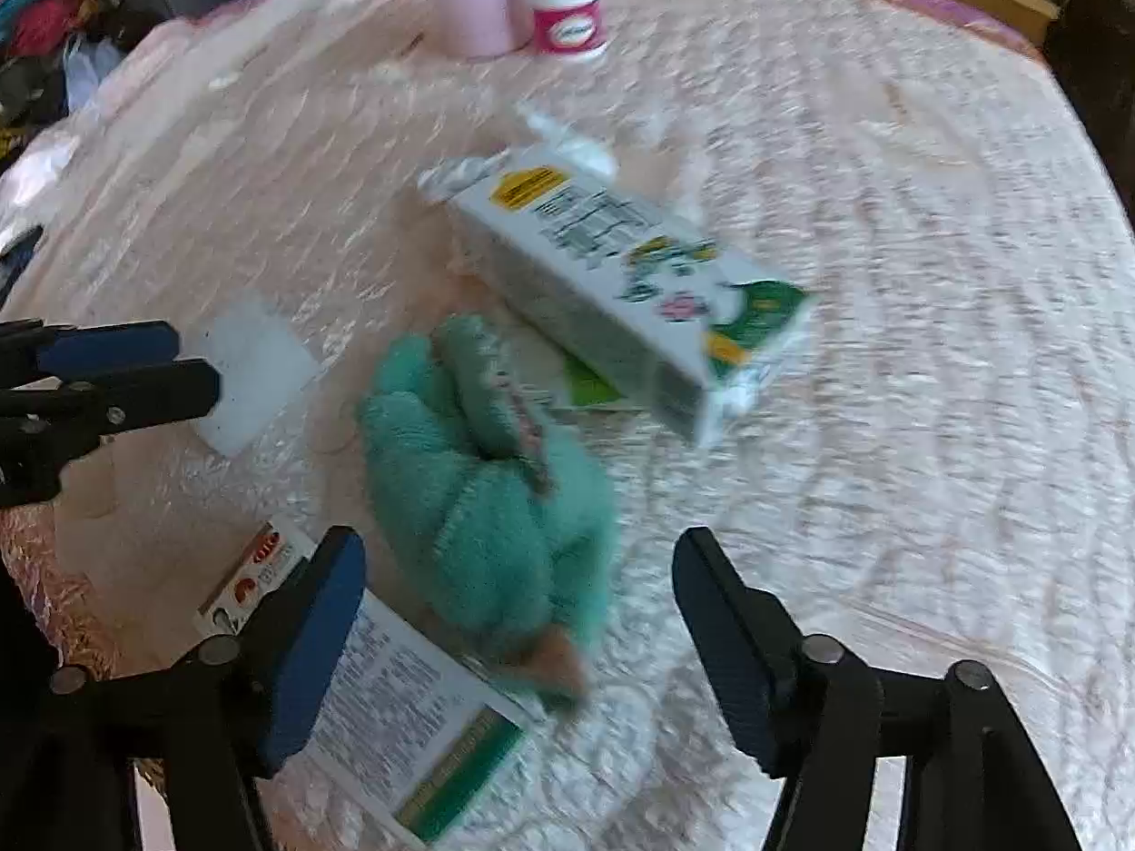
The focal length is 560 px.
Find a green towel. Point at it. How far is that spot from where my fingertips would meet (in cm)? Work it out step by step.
Where the fingertips would meet: at (514, 549), depth ≈ 12.9 cm
Green towel: at (497, 514), depth ≈ 12.8 cm
Ahead = object depth - fingertip depth = 12.8 - 12.9 = -0.1 cm
Right of the fingertips ≈ -0.4 cm
Down from the fingertips ≈ -0.9 cm
Straight-line distance = sqrt(ahead^2 + right^2 + down^2) = sqrt((-0.1)^2 + (-0.4)^2 + (-0.9)^2) = 1.0 cm
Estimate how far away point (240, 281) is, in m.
0.279
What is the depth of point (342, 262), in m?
0.267
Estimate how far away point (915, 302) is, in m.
0.190
